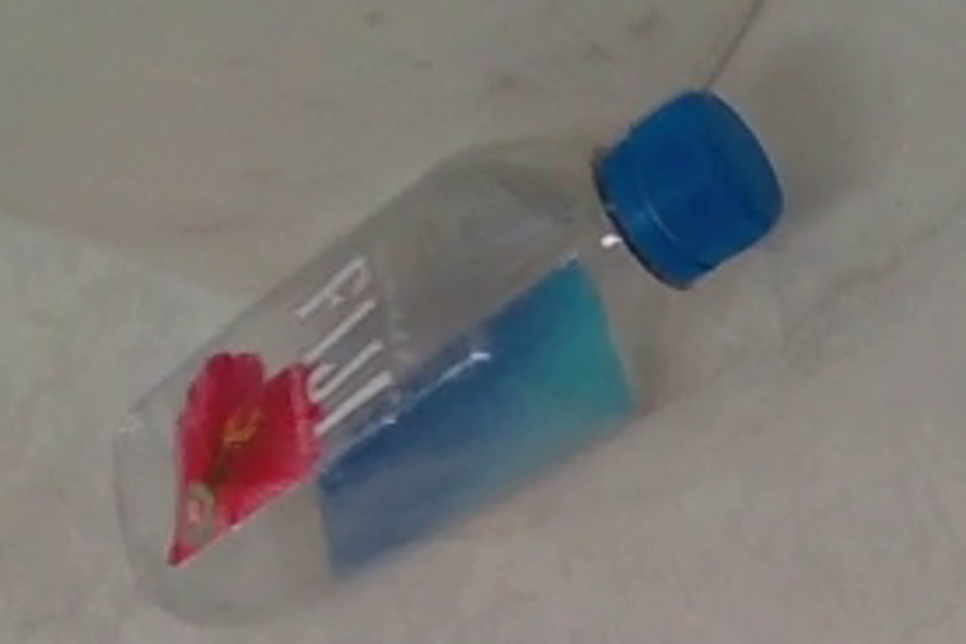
Input: I'm trying to figure out which is smaller in real life, the blue-labelled bottle or the ribbed blue cap at x=694, y=194. Which is it?
A: the ribbed blue cap B: the blue-labelled bottle
Output: A
Input: To land on the ribbed blue cap at x=694, y=194, should the red flower label move up or down on screen?
A: down B: up
Output: B
Input: I'm trying to figure out the layout here. Is the blue-labelled bottle on the left or the right of the red flower label in the photo?
A: right B: left
Output: A
Input: So if the blue-labelled bottle at x=460, y=344 were to go to where the ribbed blue cap at x=694, y=194 is, what's that move in the camera's left/right, up/down and forward/back?
A: 4 cm to the right, 3 cm down, 1 cm back B: 4 cm to the right, 3 cm up, 1 cm back C: 4 cm to the left, 3 cm down, 1 cm back D: 4 cm to the left, 3 cm up, 1 cm back
Output: B
